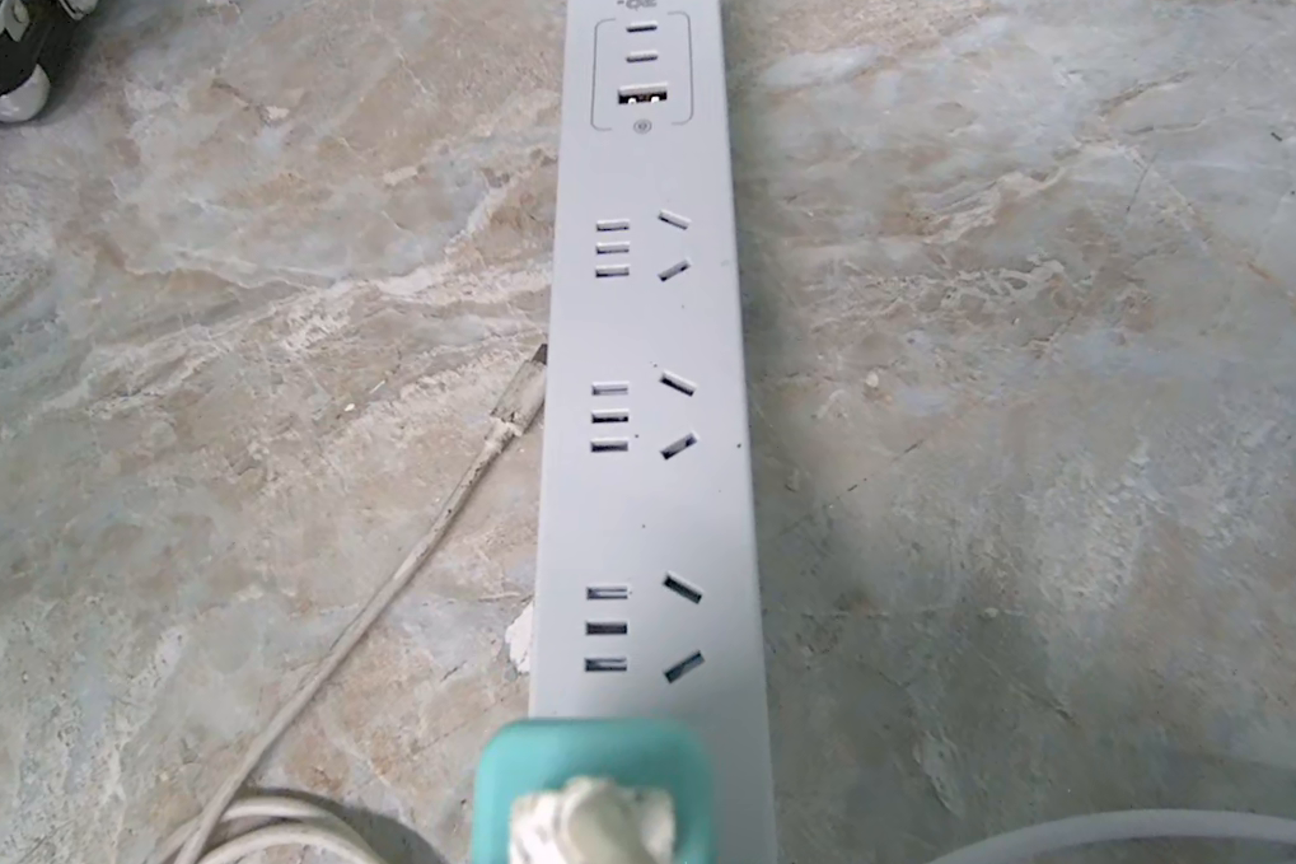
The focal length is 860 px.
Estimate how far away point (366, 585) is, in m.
0.209
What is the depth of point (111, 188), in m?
0.280
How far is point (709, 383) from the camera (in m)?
0.189
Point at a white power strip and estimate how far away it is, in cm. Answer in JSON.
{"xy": [648, 589], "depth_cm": 17.0}
